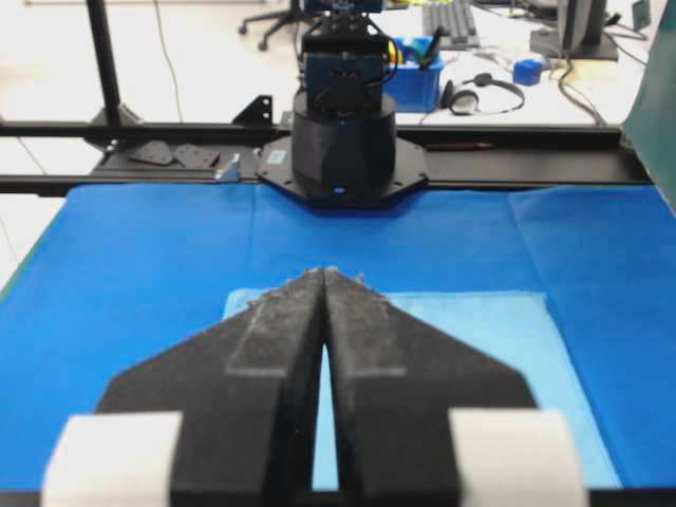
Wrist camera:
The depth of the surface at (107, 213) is 0.71 m.
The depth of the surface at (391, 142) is 0.70 m.
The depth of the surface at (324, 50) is 0.62 m.
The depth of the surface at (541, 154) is 0.83 m.
